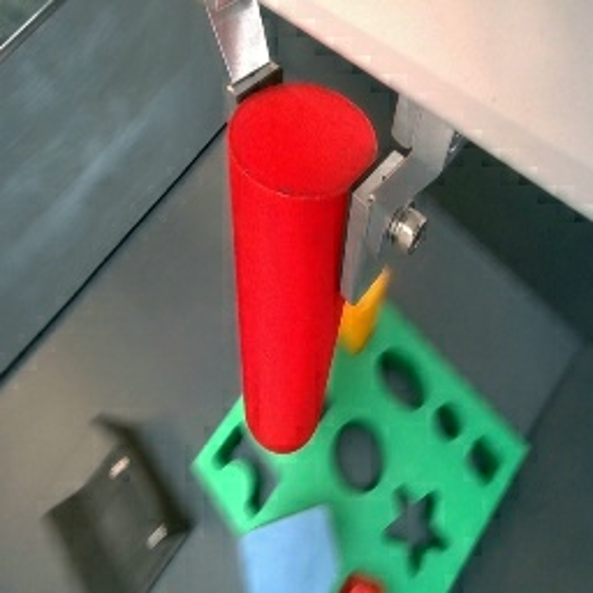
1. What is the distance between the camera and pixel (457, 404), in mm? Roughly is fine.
Looks like 355 mm.
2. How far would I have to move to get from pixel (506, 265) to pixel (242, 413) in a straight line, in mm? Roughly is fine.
They're about 334 mm apart.
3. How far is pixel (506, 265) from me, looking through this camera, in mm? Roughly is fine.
Roughly 428 mm from the viewpoint.
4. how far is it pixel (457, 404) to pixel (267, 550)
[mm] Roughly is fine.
roughly 216 mm
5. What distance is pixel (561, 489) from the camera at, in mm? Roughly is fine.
The depth is 332 mm.
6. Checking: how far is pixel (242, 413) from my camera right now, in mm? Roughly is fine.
378 mm or so.
